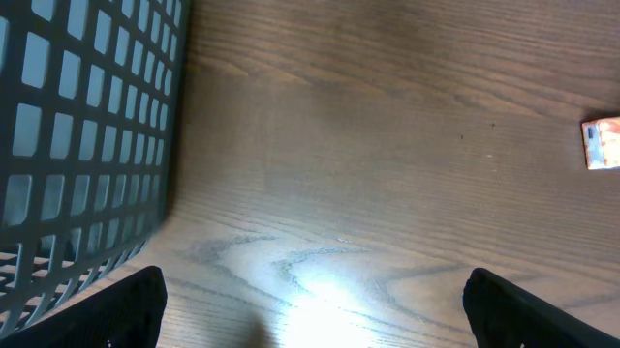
Q1. How far does the hand need to go straight ahead to be even with the orange foil packet near (602, 130)? Reply in plain English.
A1. Along where the gripper points, the separation between its tips and the orange foil packet near (602, 130) is 24.9 centimetres.

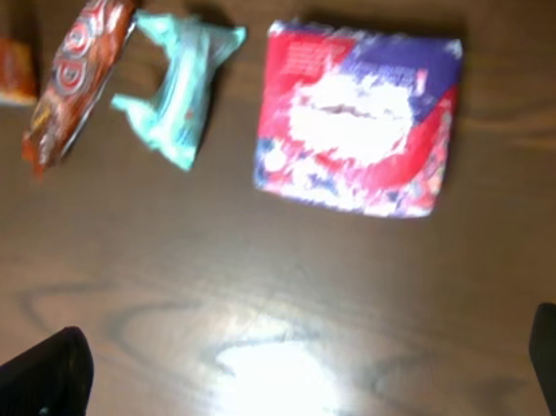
Q2. How far does the hand need to go straight ahead to be even with the teal packet near (164, 116)? Reply in plain English.
A2. Along where the gripper points, the separation between its tips and the teal packet near (164, 116) is 25.0 centimetres.

